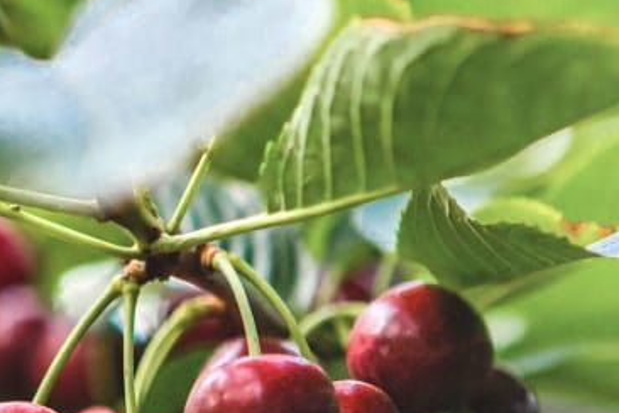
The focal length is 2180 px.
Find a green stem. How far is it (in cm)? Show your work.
Pixel: (259, 222)
Opposite edges: (151, 247), (389, 192)
Size in the image = √((389 − 151)² + (247 − 192)²) = 244 px
Actual size ≈ 3.7 cm
Depth = focal length × actual size / size in the image = 2180 × 3.7 / 244 = 33.1 cm
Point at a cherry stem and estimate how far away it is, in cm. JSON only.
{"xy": [131, 351], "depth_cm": 33.4}
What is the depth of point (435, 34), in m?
0.286
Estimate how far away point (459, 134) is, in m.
0.296
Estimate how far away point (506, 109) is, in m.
0.290
